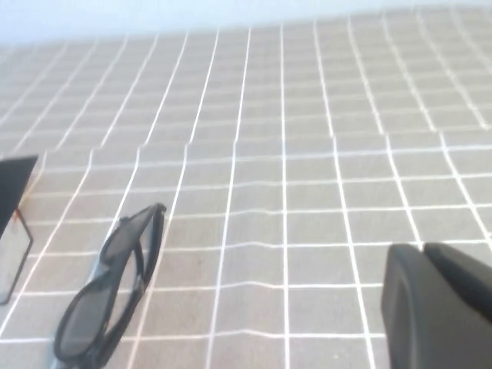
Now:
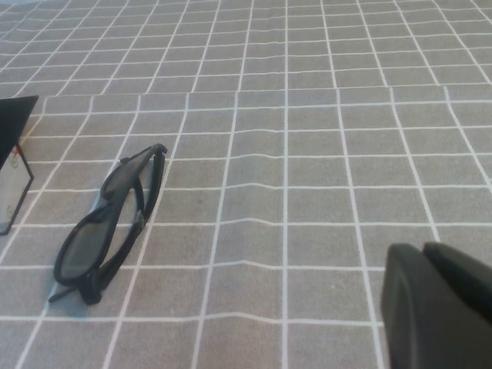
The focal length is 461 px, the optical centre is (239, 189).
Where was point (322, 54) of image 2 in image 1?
[318, 98]
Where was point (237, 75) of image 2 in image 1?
[235, 122]
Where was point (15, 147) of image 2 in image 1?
[15, 211]
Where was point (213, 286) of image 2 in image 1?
[214, 359]
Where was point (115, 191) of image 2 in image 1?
[115, 256]
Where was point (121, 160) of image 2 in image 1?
[120, 219]
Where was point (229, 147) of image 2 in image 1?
[228, 202]
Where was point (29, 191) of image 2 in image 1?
[29, 256]
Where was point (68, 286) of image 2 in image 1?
[67, 363]
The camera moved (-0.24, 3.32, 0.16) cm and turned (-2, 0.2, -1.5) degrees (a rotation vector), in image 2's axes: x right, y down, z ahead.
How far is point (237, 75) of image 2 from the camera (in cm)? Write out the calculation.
In image 1: (235, 122)
Lens distortion: small
Corrected for the turn = (235, 122) rotated by (2, -0.2, 1.5) degrees = (235, 105)
Shift in y = 105 − 75 = 30 px
Pixels from centre = 105 − 189 = -84 px
Depth = (focal length × move down − pixels from centre × move ahead) / shift = (461 × 3.32 − (-84) × 0.16) / 30 = (1530.52 − (-13.44)) / 30 = 1543.96 / 30 = 51.5 cm
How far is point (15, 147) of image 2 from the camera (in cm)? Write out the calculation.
In image 1: (15, 211)
Lens distortion: small
Corrected for the turn = (15, 211) rotated by (2, -0.2, 1.5) degrees = (13, 189)
Shift in y = 189 − 147 = 42 px
Pixels from centre = 189 − 189 = 0 px
Depth = (focal length × move down − pixels from centre × move ahead) / shift = (461 × 3.32 − 0 × 0.16) / 42 = (1530.52 − 0) / 42 = 1530.52 / 42 = 36.4 cm
